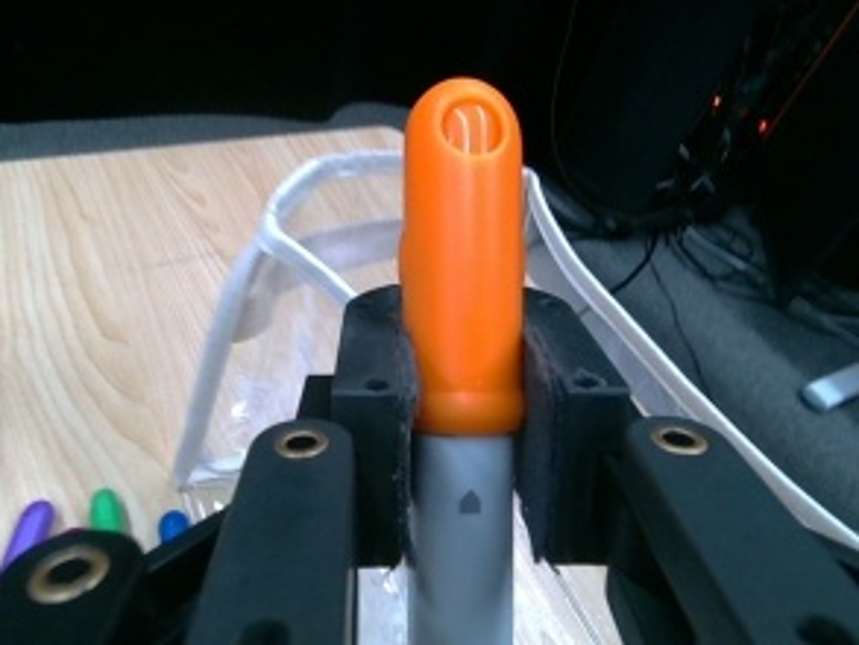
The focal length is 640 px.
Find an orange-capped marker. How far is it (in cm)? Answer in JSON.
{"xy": [458, 256], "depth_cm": 8.8}
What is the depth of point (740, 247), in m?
1.946
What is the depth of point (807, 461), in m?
1.396
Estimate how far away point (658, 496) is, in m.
0.063
